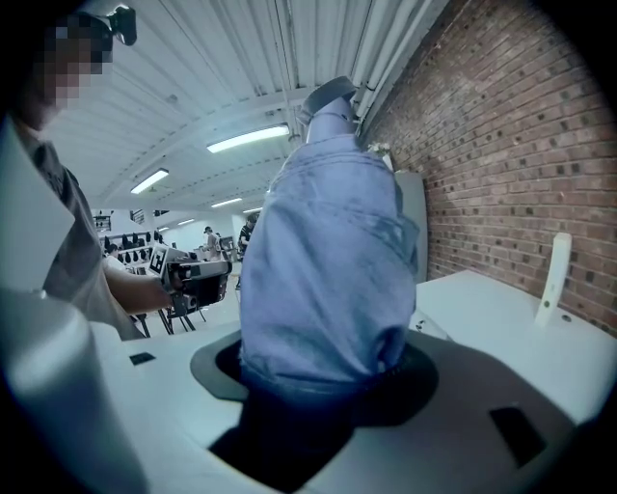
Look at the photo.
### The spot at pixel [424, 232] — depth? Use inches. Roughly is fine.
42 in

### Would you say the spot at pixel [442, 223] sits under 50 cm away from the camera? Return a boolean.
False

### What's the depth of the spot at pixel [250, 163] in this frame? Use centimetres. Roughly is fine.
321 cm

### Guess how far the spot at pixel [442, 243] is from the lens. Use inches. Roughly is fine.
38 in

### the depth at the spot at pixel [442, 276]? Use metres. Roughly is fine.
0.97 m

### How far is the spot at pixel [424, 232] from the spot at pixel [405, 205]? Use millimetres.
303 mm

